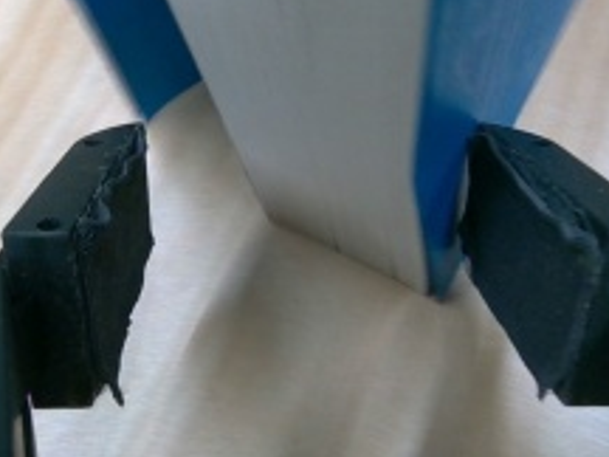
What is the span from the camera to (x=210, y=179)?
0.130 metres

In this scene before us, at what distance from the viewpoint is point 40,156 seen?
137 millimetres

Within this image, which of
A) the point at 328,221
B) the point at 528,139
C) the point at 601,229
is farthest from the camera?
the point at 328,221

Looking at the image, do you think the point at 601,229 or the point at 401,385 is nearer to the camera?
the point at 601,229

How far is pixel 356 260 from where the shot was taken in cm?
12.0

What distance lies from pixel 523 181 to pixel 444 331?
40 millimetres

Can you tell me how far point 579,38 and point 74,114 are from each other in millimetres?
117

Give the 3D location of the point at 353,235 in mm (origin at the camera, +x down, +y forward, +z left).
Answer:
(1, 111, -9)

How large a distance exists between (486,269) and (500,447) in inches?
1.27

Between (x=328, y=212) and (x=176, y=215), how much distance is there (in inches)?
1.42

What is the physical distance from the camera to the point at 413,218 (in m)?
0.086

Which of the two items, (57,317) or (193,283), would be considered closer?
(57,317)

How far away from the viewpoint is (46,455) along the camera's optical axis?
0.359 ft

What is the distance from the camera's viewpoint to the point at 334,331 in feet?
0.376

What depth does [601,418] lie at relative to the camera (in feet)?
0.346

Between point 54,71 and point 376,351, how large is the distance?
0.103 m

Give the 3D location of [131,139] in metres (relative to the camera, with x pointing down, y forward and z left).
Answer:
(-0.014, 0.094, 0.027)

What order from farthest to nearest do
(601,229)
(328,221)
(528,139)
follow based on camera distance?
(328,221)
(528,139)
(601,229)

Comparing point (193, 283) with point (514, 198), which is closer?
point (514, 198)

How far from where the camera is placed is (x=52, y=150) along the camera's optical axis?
0.449ft

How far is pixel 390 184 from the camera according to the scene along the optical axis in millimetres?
83

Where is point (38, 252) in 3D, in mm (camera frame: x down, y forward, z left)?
(3, 70, 31)

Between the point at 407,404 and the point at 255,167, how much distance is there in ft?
0.161
